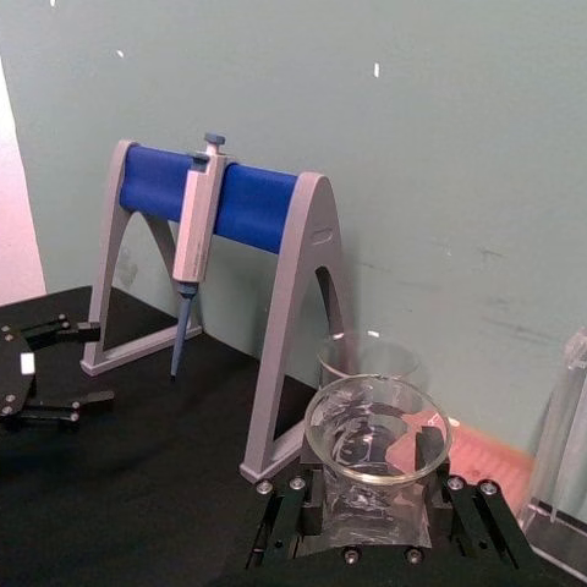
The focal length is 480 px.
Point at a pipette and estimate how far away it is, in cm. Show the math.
Pixel: (204, 176)
Endpoints: (176, 253), (206, 259)
Apparent size = sqrt((206 - 176)**2 + (259 - 253)**2) = 31 px
Actual size ~ 2.7 cm
Depth = focal length * actual size / apparent size = 480 * 2.7 / 31 = 41.8 cm
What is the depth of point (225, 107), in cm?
55.5
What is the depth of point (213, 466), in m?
0.451
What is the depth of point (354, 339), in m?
0.477
